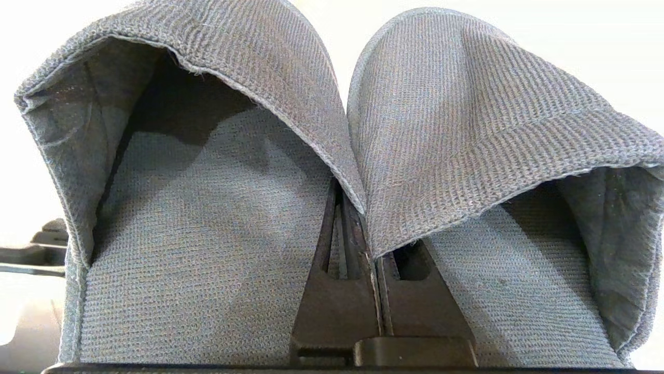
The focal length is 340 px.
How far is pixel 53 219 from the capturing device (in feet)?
1.720

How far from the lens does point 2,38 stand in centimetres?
49.6

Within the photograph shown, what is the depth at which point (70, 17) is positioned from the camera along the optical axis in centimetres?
49.9

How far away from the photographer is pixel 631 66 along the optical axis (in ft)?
1.794

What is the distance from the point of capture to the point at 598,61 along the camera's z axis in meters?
0.544

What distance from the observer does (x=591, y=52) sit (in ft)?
1.779
